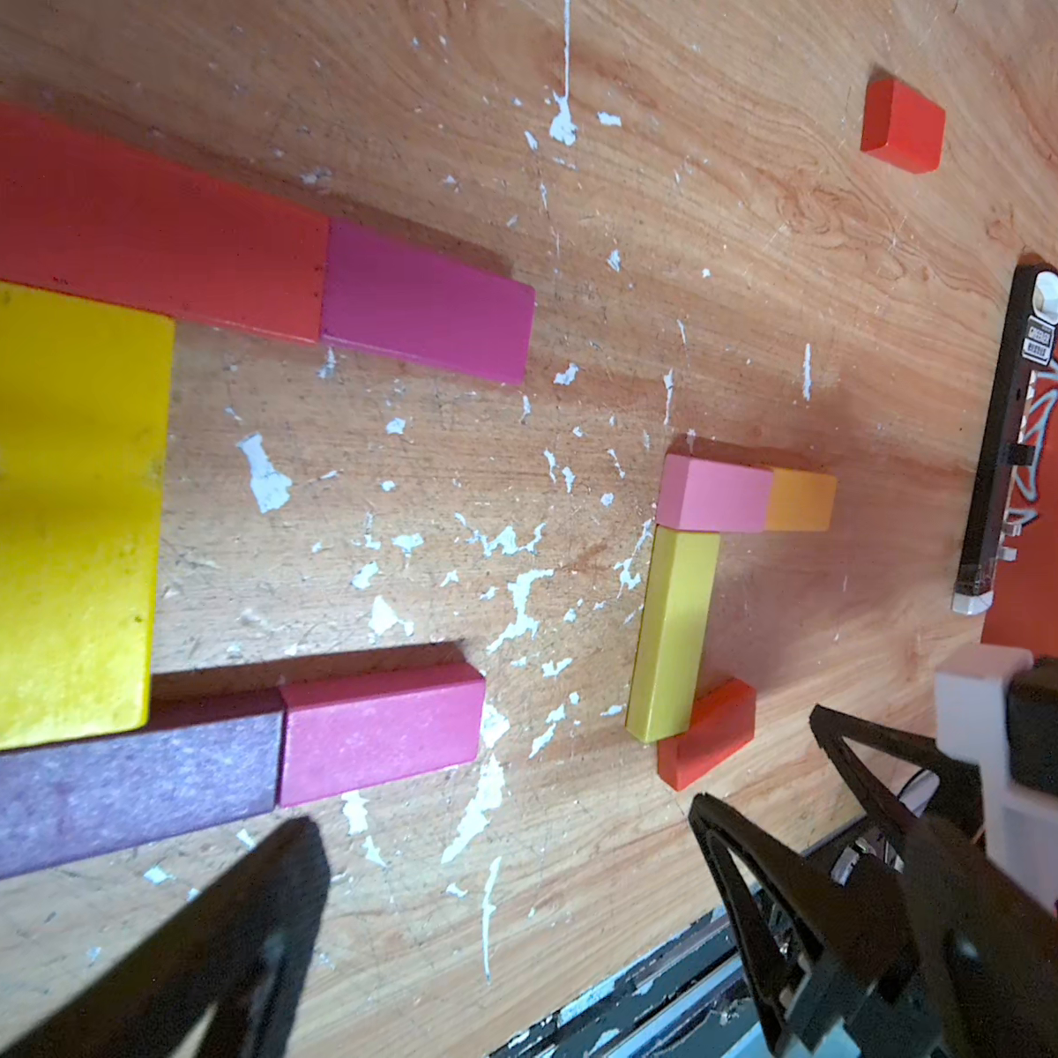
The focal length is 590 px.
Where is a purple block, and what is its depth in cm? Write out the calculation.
Location: (411, 306)
Edge pixels: (325, 279), (531, 326)
Span in the image = sqrt((531 - 325)^2 + (326 - 279)^2) = 211 px
Actual span: about 5.8 cm
Distance from the camera = focal length * actual span / span in the image = 590 * 5.8 / 211 = 16.2 cm
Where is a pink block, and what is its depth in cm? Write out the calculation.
Location: (376, 729)
Edge pixels: (283, 746), (479, 718)
Span in the image = sqrt((479 - 283)^2 + (746 - 718)^2) = 198 px
Actual span: about 5.8 cm
Distance from the camera = focal length * actual span / span in the image = 590 * 5.8 / 198 = 17.3 cm
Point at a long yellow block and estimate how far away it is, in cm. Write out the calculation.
Location: (76, 361)
Edge pixels: (63, 740), (77, 298)
Span in the image = sqrt((77 - 63)^2 + (740 - 298)^2) = 442 px
Actual span: about 8.8 cm
Distance from the camera = focal length * actual span / span in the image = 590 * 8.8 / 442 = 11.7 cm
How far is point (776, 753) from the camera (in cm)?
36.0
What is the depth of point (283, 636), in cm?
16.8
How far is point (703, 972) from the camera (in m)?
0.361
